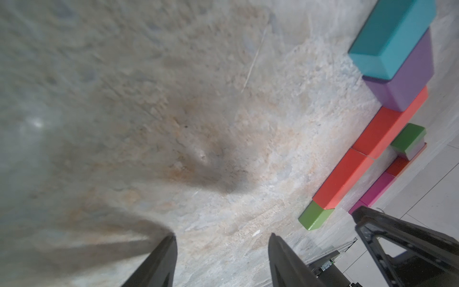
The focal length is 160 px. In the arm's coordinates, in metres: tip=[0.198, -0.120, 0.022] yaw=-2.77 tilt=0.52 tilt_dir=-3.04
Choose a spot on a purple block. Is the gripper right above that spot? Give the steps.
Purple block: at (396, 92)
Going straight down, the gripper lands at: (214, 223)
Error right in the image ≈ 0.118 m
Error up in the image ≈ 0.066 m
Image right, in the arm's axes = (cos(yaw), sin(yaw)) = (cos(-2.77), sin(-2.77)) = (-0.932, -0.363)
Image up, in the arm's axes = (-sin(yaw), cos(yaw)) = (0.363, -0.932)
Move = error right × image right + error up × image up = 0.118 × (-0.932, -0.363) + 0.066 × (0.363, -0.932) = (-0.086, -0.104) m
Goal = tip + move = (0.198, -0.120) + (-0.086, -0.104) = (0.112, -0.224) m
Length of the move = √((-0.086)² + (-0.104)²) = 0.135 m
Lined up (within 0.02 m)? 0.135 ≥ 0.02, so no
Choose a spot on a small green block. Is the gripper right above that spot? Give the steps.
Small green block: at (314, 215)
Going straight down, the gripper lands at: (214, 223)
Error right in the image ≈ 0.107 m
Error up in the image ≈ -0.053 m (measured in the arm's xy plane; from this camera angle, the point appears above the landing spot)
Image right, in the arm's axes = (cos(yaw), sin(yaw)) = (cos(-2.77), sin(-2.77)) = (-0.932, -0.363)
Image up, in the arm's axes = (-sin(yaw), cos(yaw)) = (0.363, -0.932)
Move = error right × image right + error up × image up = 0.107 × (-0.932, -0.363) + (-0.053) × (0.363, -0.932) = (-0.119, 0.011) m
Goal = tip + move = (0.198, -0.120) + (-0.119, 0.011) = (0.079, -0.109) m
Length of the move = √((-0.119)² + 0.011²) = 0.120 m
Lined up (within 0.02 m)? 0.120 ≥ 0.02, so no
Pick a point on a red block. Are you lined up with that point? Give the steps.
Red block: at (354, 163)
Going straight down, the gripper lands at: (214, 223)
Error right in the image ≈ 0.133 m
Error up in the image ≈ 0.003 m
Image right, in the arm's axes = (cos(yaw), sin(yaw)) = (cos(-2.77), sin(-2.77)) = (-0.932, -0.363)
Image up, in the arm's axes = (-sin(yaw), cos(yaw)) = (0.363, -0.932)
Move = error right × image right + error up × image up = 0.133 × (-0.932, -0.363) + 0.003 × (0.363, -0.932) = (-0.123, -0.051) m
Goal = tip + move = (0.198, -0.120) + (-0.123, -0.051) = (0.075, -0.171) m
Length of the move = √((-0.123)² + (-0.051)²) = 0.133 m
Lined up (within 0.02 m)? 0.133 ≥ 0.02, so no
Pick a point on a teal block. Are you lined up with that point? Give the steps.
Teal block: at (399, 21)
Going straight down, the gripper lands at: (214, 223)
Error right in the image ≈ 0.084 m
Error up in the image ≈ 0.098 m
Image right, in the arm's axes = (cos(yaw), sin(yaw)) = (cos(-2.77), sin(-2.77)) = (-0.932, -0.363)
Image up, in the arm's axes = (-sin(yaw), cos(yaw)) = (0.363, -0.932)
Move = error right × image right + error up × image up = 0.084 × (-0.932, -0.363) + 0.098 × (0.363, -0.932) = (-0.043, -0.122) m
Goal = tip + move = (0.198, -0.120) + (-0.043, -0.122) = (0.155, -0.242) m
Length of the move = √((-0.043)² + (-0.122)²) = 0.129 m
Lined up (within 0.02 m)? 0.129 ≥ 0.02, so no
